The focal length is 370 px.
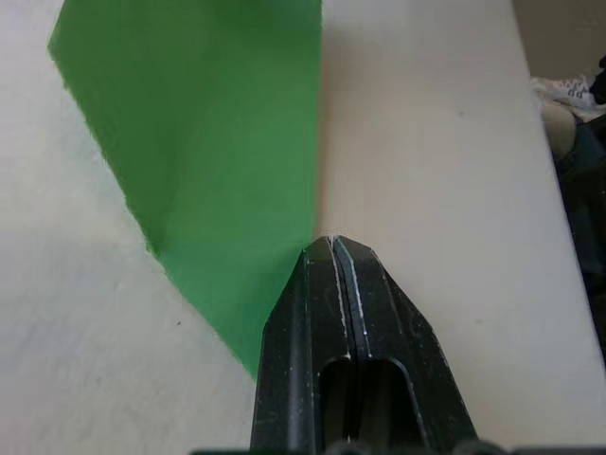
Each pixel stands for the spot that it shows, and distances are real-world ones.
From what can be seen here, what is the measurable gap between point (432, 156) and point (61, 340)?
113mm

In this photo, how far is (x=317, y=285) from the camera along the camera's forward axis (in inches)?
2.79

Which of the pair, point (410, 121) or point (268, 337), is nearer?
point (268, 337)

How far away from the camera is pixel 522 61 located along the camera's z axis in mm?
144

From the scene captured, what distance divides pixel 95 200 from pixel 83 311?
0.029 meters

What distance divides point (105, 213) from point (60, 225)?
1.1cm

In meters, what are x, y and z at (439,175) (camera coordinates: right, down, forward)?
(0.043, -0.016, 0.116)

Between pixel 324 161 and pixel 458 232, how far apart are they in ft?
0.147

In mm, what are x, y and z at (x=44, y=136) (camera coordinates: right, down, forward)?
(-72, -25, 103)

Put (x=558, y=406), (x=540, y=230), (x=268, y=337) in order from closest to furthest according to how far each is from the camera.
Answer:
(x=268, y=337)
(x=558, y=406)
(x=540, y=230)

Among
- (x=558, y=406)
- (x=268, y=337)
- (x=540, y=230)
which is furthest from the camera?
(x=540, y=230)

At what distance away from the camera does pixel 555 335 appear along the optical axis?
0.324 ft

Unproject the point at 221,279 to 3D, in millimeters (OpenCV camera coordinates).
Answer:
(-20, 13, 91)

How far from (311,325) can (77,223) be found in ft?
0.228

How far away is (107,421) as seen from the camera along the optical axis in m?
0.078

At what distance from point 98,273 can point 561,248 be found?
0.129 meters

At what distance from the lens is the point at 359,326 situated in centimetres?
6.3

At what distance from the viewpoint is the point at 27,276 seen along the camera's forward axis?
88 mm

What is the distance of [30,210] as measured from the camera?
94mm

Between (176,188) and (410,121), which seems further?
(410,121)

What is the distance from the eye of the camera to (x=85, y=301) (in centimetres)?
8.8

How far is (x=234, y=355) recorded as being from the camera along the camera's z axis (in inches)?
3.41

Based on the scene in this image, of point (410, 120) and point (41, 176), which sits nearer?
point (41, 176)
